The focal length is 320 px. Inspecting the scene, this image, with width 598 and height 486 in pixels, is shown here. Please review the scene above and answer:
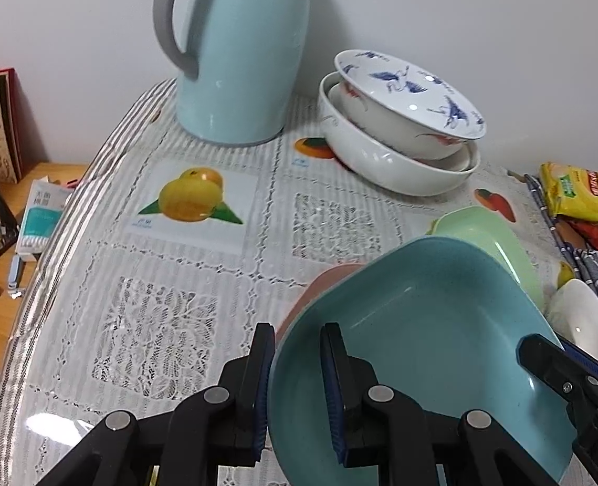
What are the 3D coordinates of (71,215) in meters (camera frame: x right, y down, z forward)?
(-0.193, -0.025, 0.224)

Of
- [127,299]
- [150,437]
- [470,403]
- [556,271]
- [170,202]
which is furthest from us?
[556,271]

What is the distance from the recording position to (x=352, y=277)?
0.125 metres

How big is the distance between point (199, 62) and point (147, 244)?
166 millimetres

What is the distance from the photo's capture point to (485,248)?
310mm

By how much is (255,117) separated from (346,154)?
97 millimetres

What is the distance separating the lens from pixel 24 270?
1.078ft

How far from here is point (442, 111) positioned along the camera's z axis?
0.352 meters

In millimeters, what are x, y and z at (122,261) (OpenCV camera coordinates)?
(-131, 13, 213)

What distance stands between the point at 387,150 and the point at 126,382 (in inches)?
10.36

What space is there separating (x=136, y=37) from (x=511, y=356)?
50.6 cm

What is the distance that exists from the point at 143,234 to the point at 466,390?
0.788 feet

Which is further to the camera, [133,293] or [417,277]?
[133,293]

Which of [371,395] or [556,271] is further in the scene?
[556,271]

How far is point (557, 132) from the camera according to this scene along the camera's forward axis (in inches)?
16.49

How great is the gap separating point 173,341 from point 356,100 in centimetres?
25.2

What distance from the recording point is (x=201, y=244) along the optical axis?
0.239m

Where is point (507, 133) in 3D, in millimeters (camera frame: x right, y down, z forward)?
(350, -186, 438)

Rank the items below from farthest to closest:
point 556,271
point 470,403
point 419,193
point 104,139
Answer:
point 104,139 > point 556,271 > point 419,193 > point 470,403

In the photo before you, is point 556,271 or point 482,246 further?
point 556,271

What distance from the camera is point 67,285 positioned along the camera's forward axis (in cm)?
19.0

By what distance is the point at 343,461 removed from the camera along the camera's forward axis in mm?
68

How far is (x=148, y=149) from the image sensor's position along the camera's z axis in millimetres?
287
